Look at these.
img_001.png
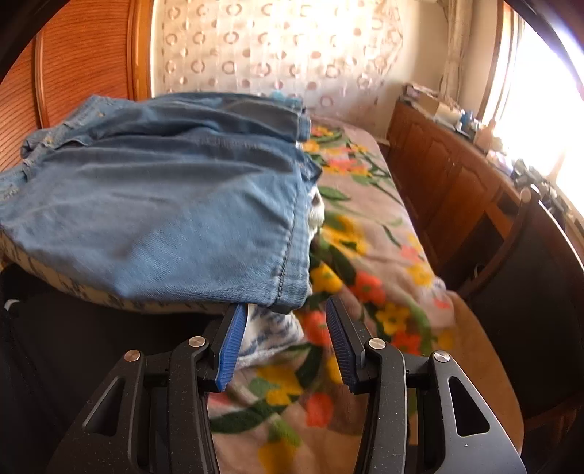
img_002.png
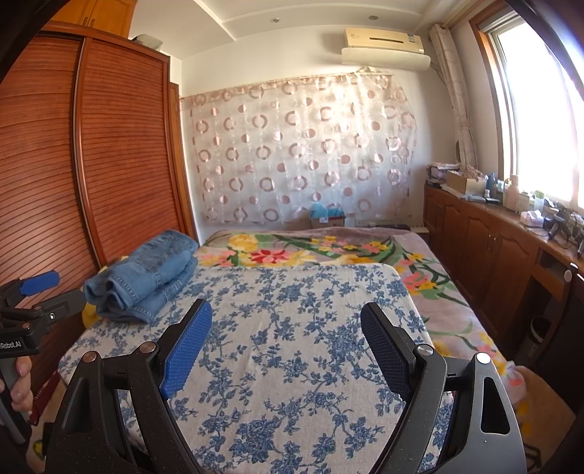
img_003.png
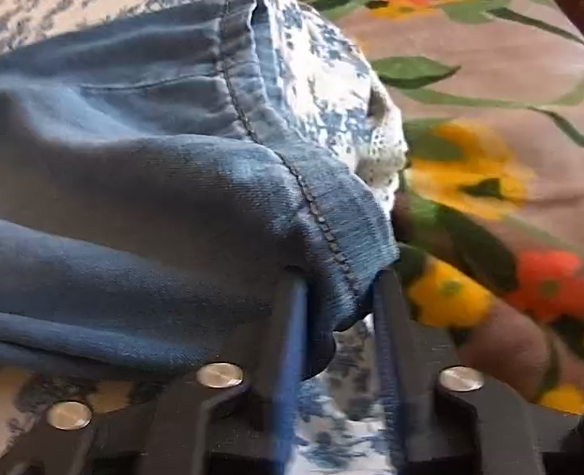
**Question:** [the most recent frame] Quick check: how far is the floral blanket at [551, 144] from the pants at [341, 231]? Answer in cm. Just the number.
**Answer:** 46.9

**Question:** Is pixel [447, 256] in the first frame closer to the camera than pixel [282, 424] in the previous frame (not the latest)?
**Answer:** nope

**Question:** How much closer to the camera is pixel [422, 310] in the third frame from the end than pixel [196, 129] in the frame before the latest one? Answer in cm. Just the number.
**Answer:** 162.6

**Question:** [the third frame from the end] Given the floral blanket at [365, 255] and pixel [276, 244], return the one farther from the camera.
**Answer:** floral blanket at [365, 255]

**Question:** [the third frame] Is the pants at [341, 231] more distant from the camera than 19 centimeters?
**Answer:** nope

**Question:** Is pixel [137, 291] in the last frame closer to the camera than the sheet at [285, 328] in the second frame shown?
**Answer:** yep

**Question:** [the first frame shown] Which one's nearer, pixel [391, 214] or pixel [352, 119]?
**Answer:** pixel [391, 214]

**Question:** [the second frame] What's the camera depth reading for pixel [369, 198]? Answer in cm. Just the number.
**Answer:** 203.2

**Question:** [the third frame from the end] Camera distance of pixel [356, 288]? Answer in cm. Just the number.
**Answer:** 45.1

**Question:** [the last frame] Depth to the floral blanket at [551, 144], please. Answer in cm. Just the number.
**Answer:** 48.9

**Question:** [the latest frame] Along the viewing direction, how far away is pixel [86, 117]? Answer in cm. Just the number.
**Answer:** 20.9

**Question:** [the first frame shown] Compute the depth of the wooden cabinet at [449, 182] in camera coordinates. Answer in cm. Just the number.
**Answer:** 100.1

